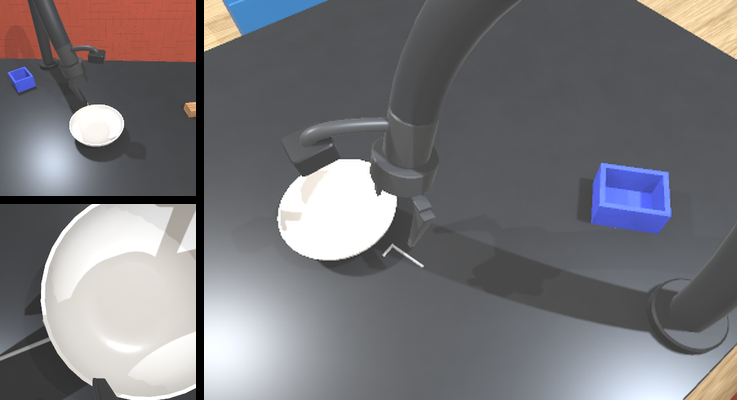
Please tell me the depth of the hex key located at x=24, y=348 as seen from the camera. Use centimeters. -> 19.7 cm.
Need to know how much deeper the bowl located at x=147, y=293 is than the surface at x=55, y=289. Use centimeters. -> 3.2 cm.
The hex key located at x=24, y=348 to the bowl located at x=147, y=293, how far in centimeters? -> 12.4 cm.
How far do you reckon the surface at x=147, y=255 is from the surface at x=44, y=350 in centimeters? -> 12.9 cm.
